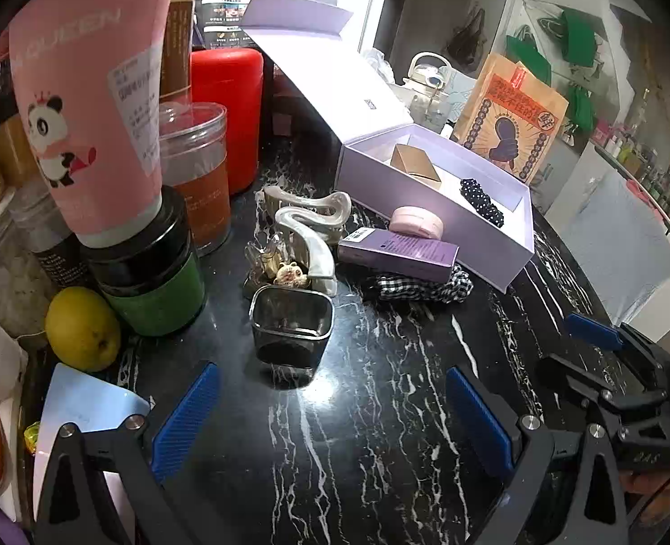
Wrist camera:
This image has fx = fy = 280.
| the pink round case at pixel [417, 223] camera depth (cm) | 22 |
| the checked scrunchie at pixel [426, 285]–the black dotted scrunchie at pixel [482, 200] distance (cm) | 22 |
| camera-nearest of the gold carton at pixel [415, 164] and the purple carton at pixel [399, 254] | purple carton |
